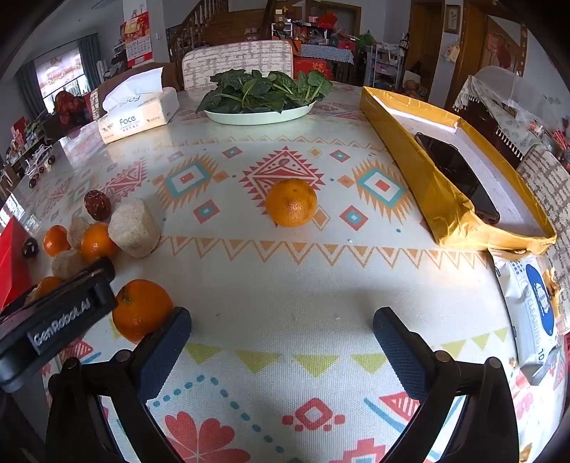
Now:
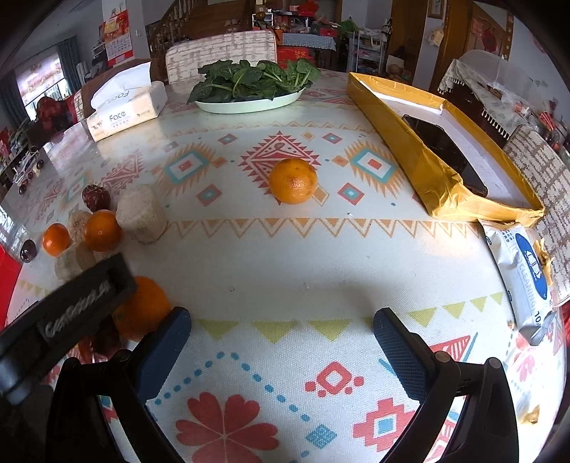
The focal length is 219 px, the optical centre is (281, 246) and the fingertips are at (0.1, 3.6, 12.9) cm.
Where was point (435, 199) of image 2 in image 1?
[444, 226]
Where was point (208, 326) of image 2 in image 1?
[191, 348]
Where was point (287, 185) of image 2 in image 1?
[284, 207]
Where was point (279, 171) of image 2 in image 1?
[277, 191]
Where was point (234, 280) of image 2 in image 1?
[221, 305]
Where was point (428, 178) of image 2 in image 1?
[438, 204]
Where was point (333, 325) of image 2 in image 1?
[318, 361]
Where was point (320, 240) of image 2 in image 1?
[315, 268]
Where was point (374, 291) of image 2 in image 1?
[368, 325]
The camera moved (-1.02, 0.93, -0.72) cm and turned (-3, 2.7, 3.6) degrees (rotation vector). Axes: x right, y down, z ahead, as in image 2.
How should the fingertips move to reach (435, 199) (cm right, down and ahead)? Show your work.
Match in image 1: (444, 226)
Lens distortion: too large to triangulate
Depth by eye ≈ 14.0 cm
Right of the camera ≈ 12.3 cm
Down from the camera ≈ -3.7 cm
From the fingertips = (right, down, depth) - fingertips = (12.3, -3.7, 14.0) - (0.1, 3.6, 12.9) = (12.2, -7.3, 1.1) cm
Between the fingers? no
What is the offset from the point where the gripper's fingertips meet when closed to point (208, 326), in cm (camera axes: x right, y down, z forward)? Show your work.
Match in image 1: (191, 348)
Lens distortion: too large to triangulate
Depth by eye ≈ 11.1 cm
Right of the camera ≈ -4.0 cm
Down from the camera ≈ 4.4 cm
From the fingertips = (right, down, depth) - fingertips = (-4.0, 4.4, 11.1) - (0.1, 3.6, 12.9) = (-4.1, 0.8, -1.8) cm
Between the fingers? maybe
